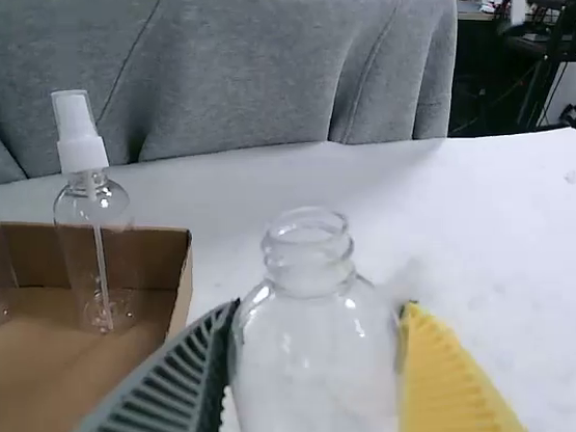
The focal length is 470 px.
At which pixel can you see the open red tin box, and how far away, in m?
I don't see an open red tin box.
Identify whichever of the surface at (255, 177) and the surface at (355, 224) lies farther from the camera.
the surface at (255, 177)
Find a cardboard box and give the pixel.
(36, 257)
